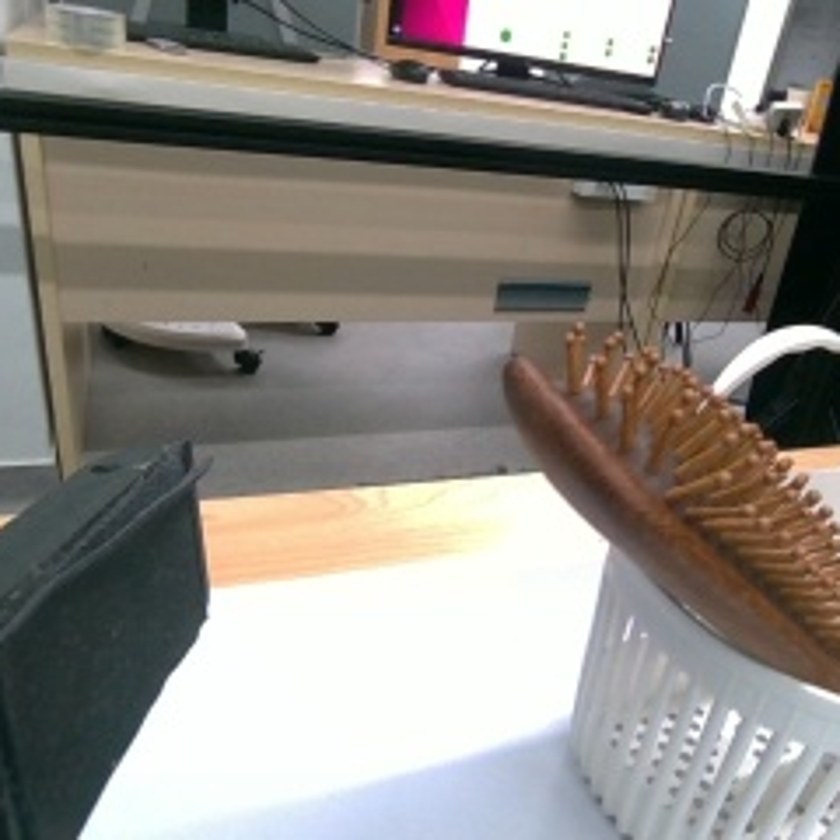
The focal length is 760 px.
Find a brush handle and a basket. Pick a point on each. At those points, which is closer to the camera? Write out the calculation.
Brush handle: pixel (628, 512), depth ≈ 15.2 cm
Basket: pixel (726, 750), depth ≈ 21.4 cm
Compare the depths: 15.2 < 21.4
Closer: brush handle
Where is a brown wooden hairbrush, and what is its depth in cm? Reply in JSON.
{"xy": [673, 477], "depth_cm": 16.4}
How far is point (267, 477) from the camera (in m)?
1.496
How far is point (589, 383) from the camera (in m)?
0.178
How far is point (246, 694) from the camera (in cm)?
28.0
